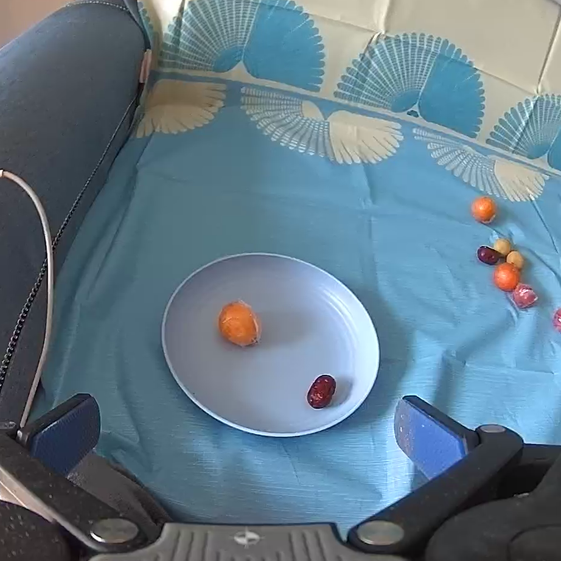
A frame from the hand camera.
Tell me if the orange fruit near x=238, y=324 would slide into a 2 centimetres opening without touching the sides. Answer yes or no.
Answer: no
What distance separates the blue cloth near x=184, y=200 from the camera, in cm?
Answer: Close to 53.3 centimetres.
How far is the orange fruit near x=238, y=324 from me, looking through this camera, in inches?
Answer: 15.7 inches.
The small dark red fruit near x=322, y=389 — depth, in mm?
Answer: Depth: 377 millimetres.
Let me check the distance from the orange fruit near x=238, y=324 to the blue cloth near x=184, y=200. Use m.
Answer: approx 0.203 metres
